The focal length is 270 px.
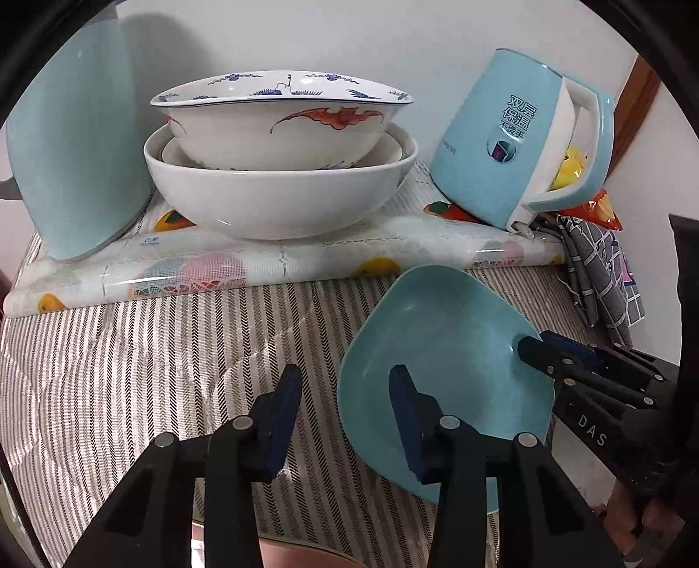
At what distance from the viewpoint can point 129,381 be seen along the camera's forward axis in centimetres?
11.5

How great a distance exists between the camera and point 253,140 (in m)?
0.103

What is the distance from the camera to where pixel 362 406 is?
131 millimetres

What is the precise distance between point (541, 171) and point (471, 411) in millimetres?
225

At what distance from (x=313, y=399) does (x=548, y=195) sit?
0.262 meters

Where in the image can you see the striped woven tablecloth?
[153,349]

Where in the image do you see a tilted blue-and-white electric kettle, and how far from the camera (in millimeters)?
(516, 144), 180 millimeters

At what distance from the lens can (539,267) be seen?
0.845ft

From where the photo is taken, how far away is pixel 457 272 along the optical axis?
0.552ft

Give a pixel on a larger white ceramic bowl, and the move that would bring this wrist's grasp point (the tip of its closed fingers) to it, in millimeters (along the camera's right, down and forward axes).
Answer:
[279, 196], offset (-30, -84, -16)

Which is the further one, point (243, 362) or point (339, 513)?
point (243, 362)

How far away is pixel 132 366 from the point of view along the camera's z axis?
0.121 meters

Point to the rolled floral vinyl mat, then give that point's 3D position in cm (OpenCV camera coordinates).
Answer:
(284, 261), at (-3.6, -2.5, 15.6)

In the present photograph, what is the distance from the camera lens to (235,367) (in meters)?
0.138

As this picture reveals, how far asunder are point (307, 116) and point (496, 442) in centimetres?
14.7

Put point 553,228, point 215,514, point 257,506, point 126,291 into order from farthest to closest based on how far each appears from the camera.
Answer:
point 553,228
point 126,291
point 257,506
point 215,514

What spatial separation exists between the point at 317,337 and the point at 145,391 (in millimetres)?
111

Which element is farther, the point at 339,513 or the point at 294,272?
the point at 294,272

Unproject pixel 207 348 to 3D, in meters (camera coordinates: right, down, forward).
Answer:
(-0.079, 0.026, 0.140)

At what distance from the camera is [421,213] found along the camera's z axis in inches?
9.52

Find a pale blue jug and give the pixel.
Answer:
(74, 153)

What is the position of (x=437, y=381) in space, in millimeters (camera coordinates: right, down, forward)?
(58, 48, 156)
